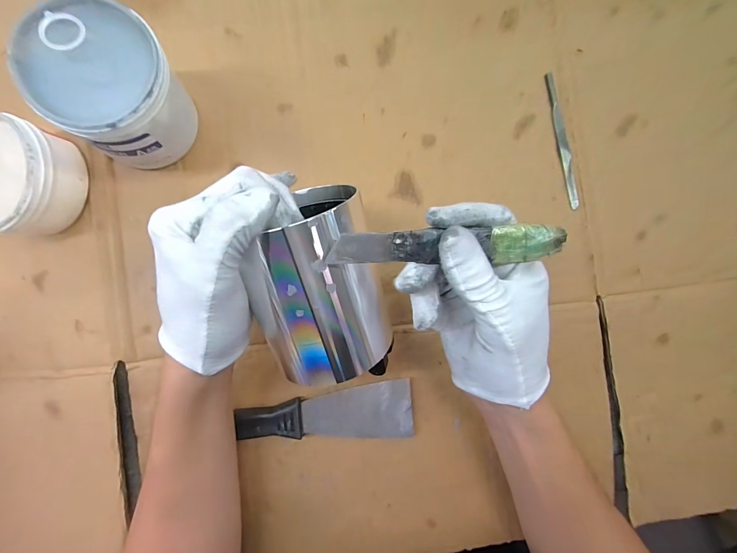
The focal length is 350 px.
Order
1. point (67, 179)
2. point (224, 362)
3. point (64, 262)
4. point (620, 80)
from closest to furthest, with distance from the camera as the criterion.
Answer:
point (224, 362), point (67, 179), point (64, 262), point (620, 80)

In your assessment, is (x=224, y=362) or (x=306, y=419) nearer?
(x=224, y=362)

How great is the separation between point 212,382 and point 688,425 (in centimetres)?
40.4

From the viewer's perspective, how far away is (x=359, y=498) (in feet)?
0.989

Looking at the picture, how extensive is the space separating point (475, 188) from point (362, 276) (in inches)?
5.89

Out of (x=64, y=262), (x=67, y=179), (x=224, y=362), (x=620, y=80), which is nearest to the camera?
(x=224, y=362)

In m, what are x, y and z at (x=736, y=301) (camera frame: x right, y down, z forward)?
(0.335, 0.023, 0.317)

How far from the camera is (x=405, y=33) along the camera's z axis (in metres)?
0.310

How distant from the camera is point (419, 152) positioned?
1.009 ft

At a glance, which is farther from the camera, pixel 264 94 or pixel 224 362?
pixel 264 94

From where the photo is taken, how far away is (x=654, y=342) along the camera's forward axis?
1.024 feet

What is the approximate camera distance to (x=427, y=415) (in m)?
0.304

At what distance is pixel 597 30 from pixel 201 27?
35.6 cm

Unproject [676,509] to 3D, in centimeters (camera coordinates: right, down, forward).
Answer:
(27.3, 20.7, 30.8)

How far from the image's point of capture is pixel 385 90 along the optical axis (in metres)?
0.306

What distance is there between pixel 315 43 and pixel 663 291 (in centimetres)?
38.1

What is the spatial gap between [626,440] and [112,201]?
1.592ft

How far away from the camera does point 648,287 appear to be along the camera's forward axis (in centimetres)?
31.2

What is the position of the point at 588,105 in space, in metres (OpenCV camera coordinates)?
(0.198, -0.154, 0.314)

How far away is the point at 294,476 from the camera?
0.967ft

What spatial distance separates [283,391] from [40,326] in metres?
0.218

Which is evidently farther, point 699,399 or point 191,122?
point 699,399

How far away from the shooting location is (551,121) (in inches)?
12.20
